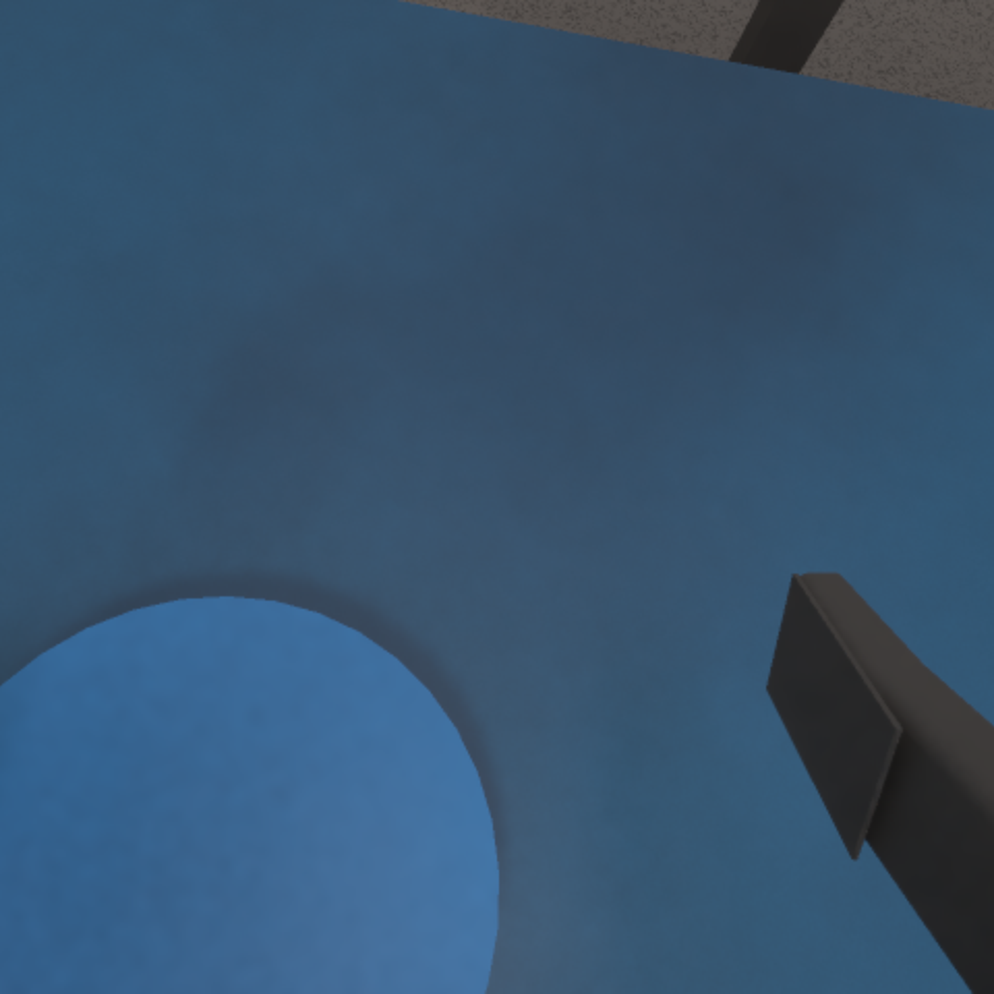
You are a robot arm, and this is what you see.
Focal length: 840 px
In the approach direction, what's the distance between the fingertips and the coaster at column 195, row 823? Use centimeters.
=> 0.7 centimeters
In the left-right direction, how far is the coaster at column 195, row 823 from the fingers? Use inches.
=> left by 1.2 inches
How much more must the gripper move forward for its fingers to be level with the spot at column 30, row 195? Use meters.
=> 0.113 meters
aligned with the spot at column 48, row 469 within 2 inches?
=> no
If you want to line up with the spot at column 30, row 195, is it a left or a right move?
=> left
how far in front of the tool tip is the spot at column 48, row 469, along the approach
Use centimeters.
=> 5.9 centimeters
